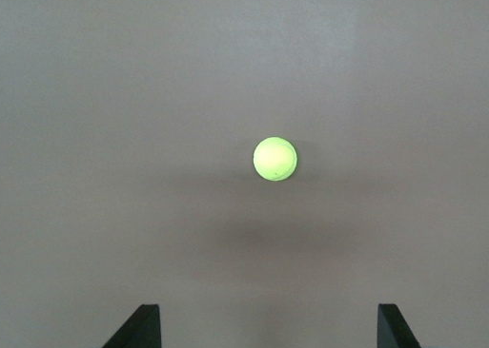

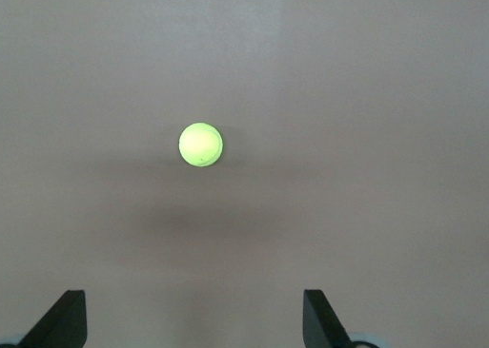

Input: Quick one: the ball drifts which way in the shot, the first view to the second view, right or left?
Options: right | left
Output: left
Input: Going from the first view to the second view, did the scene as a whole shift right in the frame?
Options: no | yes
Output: no
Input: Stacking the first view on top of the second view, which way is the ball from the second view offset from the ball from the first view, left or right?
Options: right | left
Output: left
